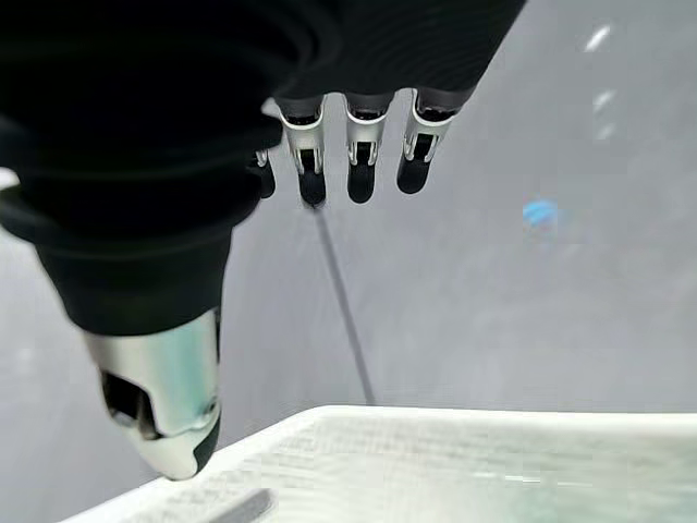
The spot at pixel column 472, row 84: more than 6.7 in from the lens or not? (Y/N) N
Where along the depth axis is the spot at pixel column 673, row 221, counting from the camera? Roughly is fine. Measured from the camera, the spot at pixel column 673, row 221 is 36 cm away.
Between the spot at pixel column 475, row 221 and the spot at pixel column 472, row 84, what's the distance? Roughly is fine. The spot at pixel column 475, row 221 and the spot at pixel column 472, row 84 are 44 cm apart.
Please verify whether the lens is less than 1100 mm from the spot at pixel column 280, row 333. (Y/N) Y
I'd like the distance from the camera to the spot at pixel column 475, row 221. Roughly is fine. The estimated depth of the spot at pixel column 475, row 221 from the camera is 48 cm.
